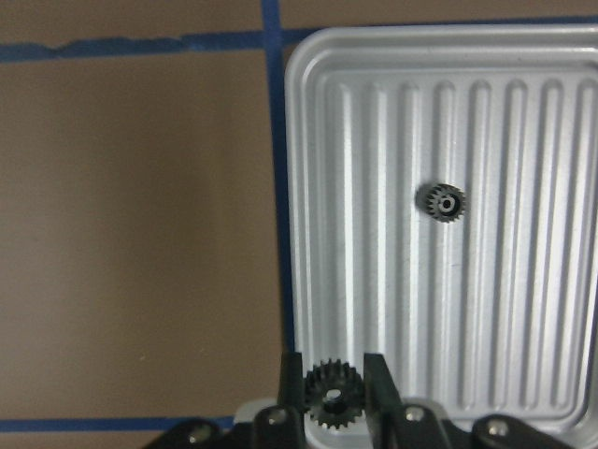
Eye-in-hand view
Which is closer: point [248, 161], point [441, 422]? -> point [441, 422]
Which is closer: point [131, 345], point [319, 66]? -> point [319, 66]
Depth reading at point [334, 327], in millimetres? Just the number. -> 274
How far off is point [470, 341] from whoever took this picture, in millimetres? Just the number. -> 274
Could you estimate how far point [92, 86] is from the camera, in millimetres? Just the number. -> 252
